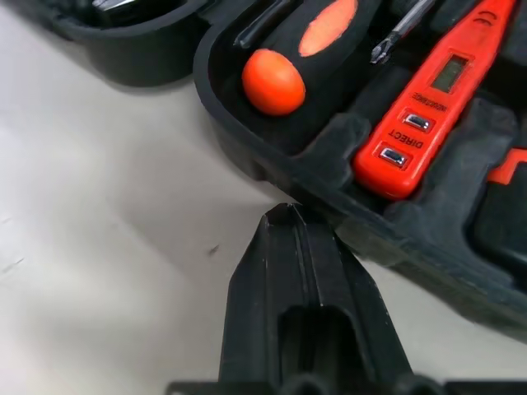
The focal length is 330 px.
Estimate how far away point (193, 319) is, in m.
0.09
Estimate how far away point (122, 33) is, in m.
0.10
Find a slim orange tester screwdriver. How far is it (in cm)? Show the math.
Location: (428, 108)
Edge pixels: (414, 75), (463, 110)
Span in pixels = √((463 - 414)² + (110 - 75)²) = 60 px
Actual span ≈ 1.7 cm
Depth = focal length × actual span / span in pixels = 330 × 1.7 / 60 = 9.3 cm
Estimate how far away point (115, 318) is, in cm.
8.8
